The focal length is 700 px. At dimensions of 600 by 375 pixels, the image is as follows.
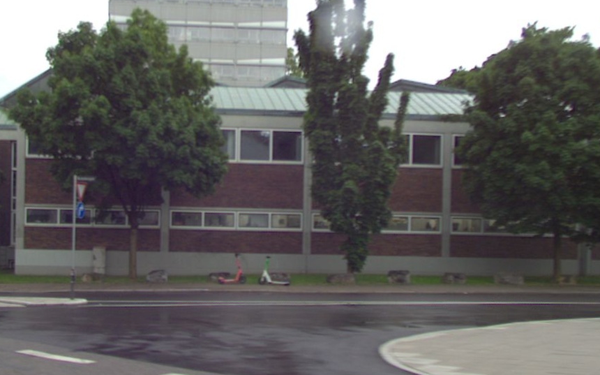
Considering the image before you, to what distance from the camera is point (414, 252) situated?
119 feet

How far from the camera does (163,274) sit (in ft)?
110

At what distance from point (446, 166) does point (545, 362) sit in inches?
1028

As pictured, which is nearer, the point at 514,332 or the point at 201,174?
the point at 514,332

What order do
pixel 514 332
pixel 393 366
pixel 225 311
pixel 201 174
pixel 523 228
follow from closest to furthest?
1. pixel 393 366
2. pixel 514 332
3. pixel 225 311
4. pixel 201 174
5. pixel 523 228

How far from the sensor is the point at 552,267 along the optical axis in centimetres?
3789

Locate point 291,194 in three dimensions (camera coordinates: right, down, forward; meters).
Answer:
(-0.52, 0.35, 35.15)

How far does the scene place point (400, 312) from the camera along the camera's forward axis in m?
21.3

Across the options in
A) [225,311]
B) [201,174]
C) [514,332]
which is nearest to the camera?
[514,332]

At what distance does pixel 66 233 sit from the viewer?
32617 mm

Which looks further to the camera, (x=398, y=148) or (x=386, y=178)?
(x=398, y=148)

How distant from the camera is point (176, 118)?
26.9 meters

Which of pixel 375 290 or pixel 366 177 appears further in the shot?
pixel 366 177

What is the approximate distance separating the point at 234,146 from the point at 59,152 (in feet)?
35.6

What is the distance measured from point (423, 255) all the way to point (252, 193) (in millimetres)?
9214

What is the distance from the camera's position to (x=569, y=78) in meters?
30.6

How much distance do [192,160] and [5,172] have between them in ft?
58.1

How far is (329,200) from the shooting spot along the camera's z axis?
3065 centimetres

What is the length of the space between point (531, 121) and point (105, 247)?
19.6 m

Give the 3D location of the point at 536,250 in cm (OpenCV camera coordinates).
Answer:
(1177, 317, 3768)

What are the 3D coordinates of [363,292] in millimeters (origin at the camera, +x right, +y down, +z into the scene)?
(2529, 4150, 28916)

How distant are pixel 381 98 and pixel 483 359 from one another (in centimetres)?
1971

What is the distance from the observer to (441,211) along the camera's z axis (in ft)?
121
